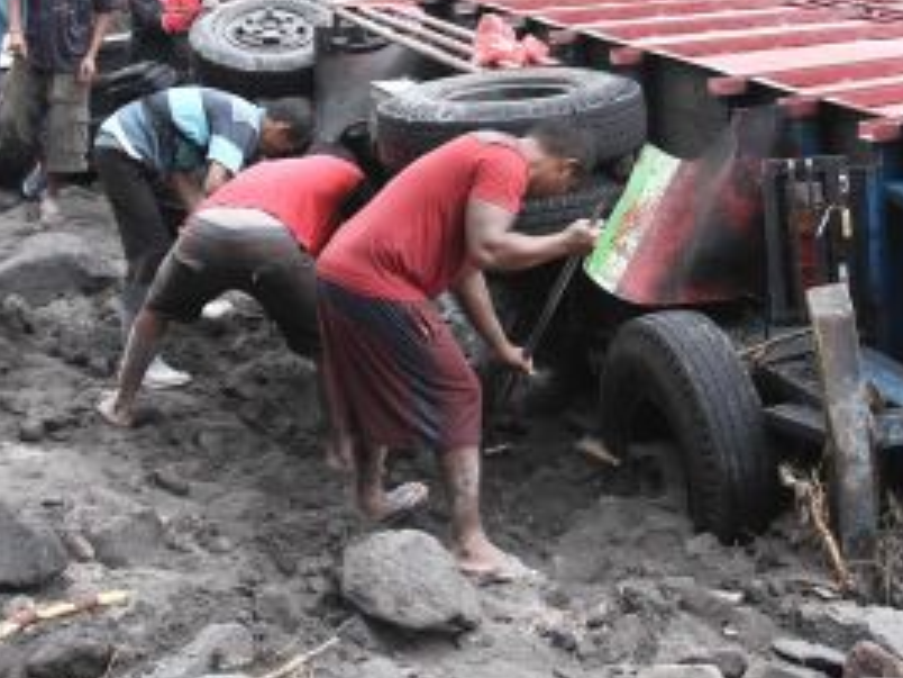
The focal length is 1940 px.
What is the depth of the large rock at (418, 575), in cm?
452.5
